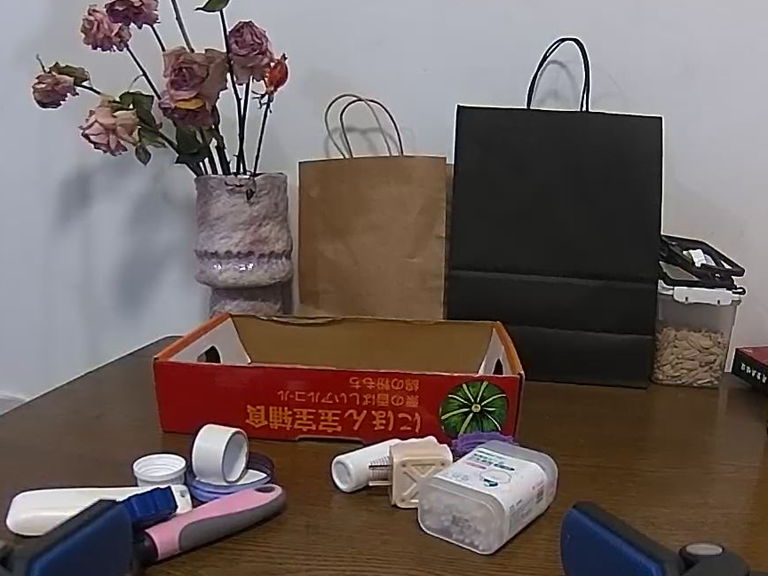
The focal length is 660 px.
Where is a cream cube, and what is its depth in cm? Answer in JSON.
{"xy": [417, 471], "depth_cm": 46.6}
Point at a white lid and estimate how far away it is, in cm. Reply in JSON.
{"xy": [160, 469], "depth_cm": 49.3}
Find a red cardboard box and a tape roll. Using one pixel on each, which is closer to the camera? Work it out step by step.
Red cardboard box: at (338, 398), depth ~ 57.5 cm
Tape roll: at (221, 451), depth ~ 47.6 cm
Compare the depths: 47.6 < 57.5
Closer: tape roll
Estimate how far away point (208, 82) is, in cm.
72.8
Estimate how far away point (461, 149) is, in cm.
76.4
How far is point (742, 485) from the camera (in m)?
0.487
